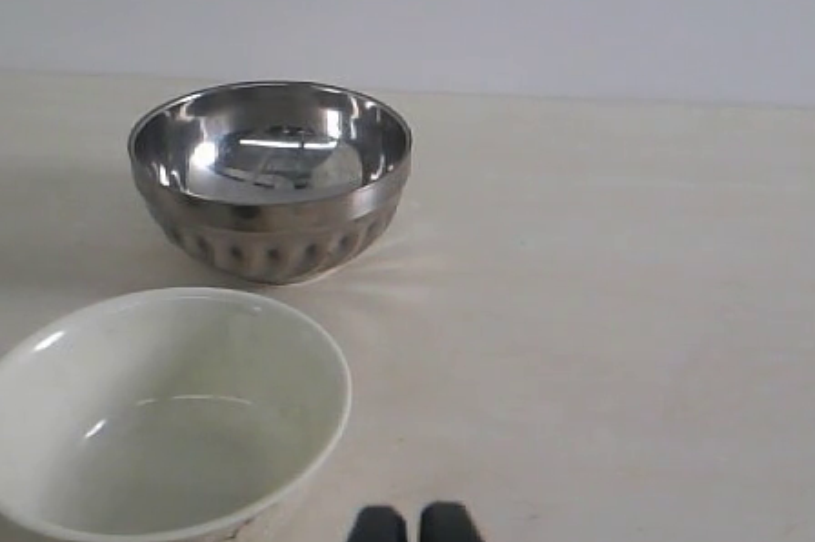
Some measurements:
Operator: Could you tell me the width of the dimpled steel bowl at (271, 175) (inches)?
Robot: ~5.0in
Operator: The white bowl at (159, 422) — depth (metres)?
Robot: ~0.367m
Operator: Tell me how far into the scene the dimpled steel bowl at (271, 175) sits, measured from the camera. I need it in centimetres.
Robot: ~47.7cm
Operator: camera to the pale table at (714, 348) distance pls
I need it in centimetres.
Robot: ~43.1cm
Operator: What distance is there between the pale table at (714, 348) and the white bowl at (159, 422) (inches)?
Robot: ~10.1in
